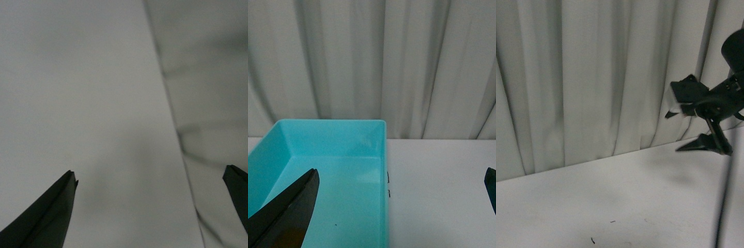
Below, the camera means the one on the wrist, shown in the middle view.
lens-to-spot at pixel <494, 196> distance (millimeters): 91
the spot at pixel <396, 103> distance to camera (millimeters): 504
d(the spot at pixel <369, 27>, the spot at pixel <494, 196>) (millimeters): 404
